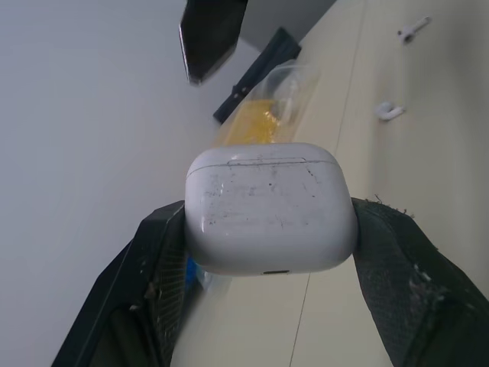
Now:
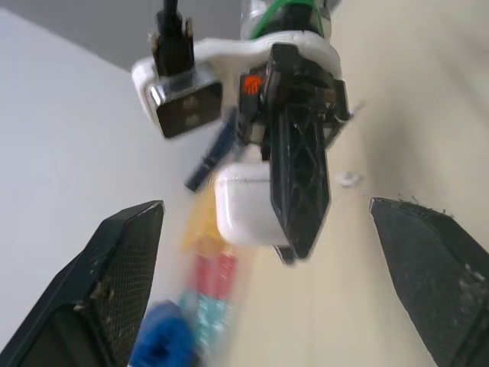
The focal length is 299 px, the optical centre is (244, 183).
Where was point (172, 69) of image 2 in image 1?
out of view
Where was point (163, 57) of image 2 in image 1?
moved
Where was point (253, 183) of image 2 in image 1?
moved
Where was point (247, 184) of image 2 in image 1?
moved
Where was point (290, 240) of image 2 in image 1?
moved
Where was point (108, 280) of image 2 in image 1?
on the gripper
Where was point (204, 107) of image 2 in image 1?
out of view
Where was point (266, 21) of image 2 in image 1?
out of view
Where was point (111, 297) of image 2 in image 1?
on the gripper
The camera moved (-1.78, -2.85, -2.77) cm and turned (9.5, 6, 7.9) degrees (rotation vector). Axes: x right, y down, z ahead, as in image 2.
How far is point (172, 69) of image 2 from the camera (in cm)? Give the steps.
Same point in image 1: out of view, so can't triangulate
Depth ≈ 16.3 cm
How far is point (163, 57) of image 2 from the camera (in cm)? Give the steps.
Same point in image 1: it moved, so can't triangulate
Depth ≈ 15.8 cm
